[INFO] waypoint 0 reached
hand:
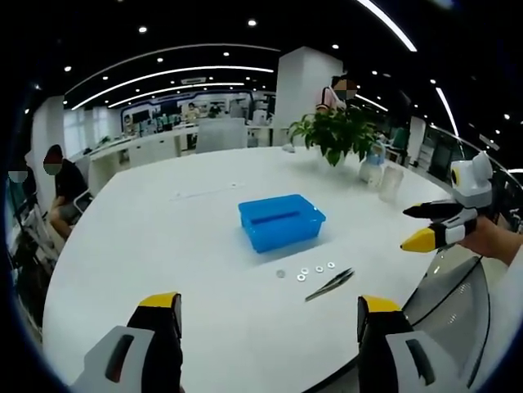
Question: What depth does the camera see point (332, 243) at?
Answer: about 38.1 centimetres

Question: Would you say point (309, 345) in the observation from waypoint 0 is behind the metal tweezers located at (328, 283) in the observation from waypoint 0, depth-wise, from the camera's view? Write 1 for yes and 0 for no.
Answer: 0

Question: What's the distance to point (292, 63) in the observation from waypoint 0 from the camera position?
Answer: about 210.1 centimetres

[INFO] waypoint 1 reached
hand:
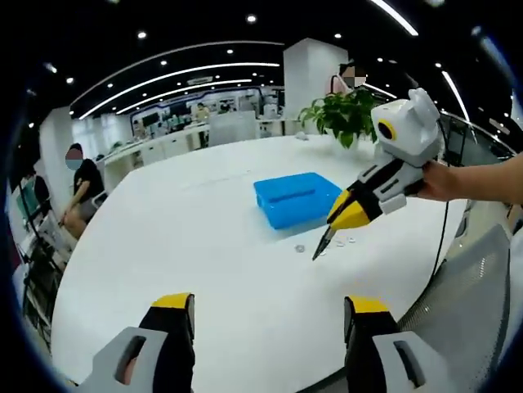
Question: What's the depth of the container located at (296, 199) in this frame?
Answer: about 41.9 centimetres

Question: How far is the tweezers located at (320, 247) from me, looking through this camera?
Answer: about 23.8 centimetres

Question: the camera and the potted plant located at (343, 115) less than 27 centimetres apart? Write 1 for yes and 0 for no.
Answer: 0

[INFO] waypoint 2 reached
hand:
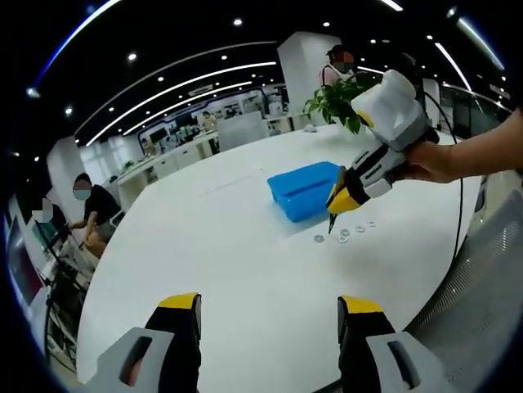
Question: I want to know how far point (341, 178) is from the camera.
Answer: about 22.8 centimetres

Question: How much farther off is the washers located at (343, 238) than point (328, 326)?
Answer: about 10.6 centimetres

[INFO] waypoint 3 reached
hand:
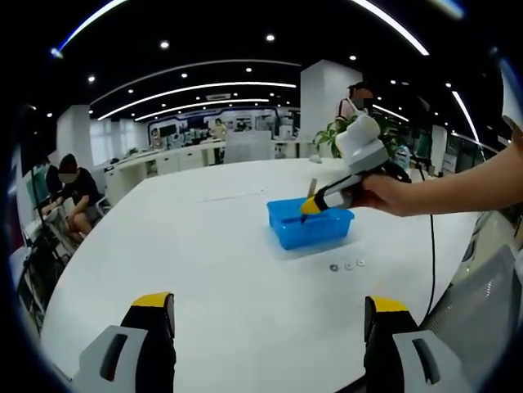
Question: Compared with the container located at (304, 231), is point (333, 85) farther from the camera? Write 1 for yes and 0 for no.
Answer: 1

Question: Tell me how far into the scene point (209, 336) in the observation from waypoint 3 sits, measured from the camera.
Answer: about 17.4 centimetres

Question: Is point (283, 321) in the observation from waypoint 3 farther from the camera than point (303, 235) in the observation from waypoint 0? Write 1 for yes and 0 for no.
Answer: 0

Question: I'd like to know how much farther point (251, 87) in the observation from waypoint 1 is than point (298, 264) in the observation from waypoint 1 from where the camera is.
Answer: about 373.8 centimetres

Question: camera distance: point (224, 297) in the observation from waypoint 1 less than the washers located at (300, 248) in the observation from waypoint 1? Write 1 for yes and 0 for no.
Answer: 1

